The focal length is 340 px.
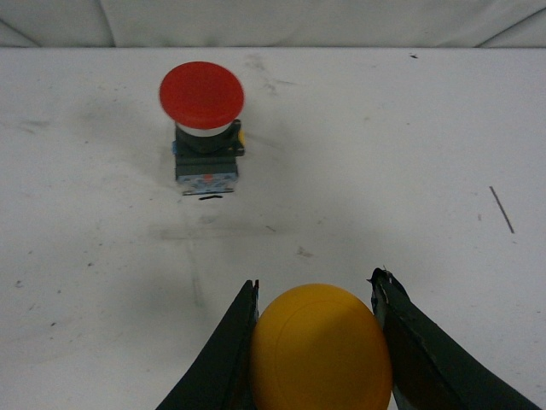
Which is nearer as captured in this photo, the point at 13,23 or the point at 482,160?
the point at 13,23

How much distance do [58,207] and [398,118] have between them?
248 mm

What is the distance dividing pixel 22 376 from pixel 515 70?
1.444 ft

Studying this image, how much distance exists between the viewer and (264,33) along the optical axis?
0.26 meters

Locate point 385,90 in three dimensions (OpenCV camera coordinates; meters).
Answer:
(0.092, -0.099, 0.281)

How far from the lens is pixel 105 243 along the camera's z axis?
0.636ft

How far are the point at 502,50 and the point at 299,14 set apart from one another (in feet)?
0.73

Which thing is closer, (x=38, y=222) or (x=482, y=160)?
(x=38, y=222)

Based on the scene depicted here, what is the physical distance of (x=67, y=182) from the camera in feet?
0.68

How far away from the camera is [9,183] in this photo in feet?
0.66

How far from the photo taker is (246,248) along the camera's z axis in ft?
0.67

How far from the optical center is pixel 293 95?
26.3 cm

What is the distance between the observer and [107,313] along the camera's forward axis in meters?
0.18

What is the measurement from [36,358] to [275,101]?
21.6cm

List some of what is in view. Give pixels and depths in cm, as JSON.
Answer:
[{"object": "yellow button", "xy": [320, 350], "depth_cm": 7.8}, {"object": "red button", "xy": [200, 94], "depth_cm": 15.4}]

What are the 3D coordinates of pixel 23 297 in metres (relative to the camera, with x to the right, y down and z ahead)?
(-0.131, 0.046, 0.176)

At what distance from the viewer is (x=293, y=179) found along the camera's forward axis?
9.08 inches

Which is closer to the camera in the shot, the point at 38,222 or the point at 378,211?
the point at 38,222
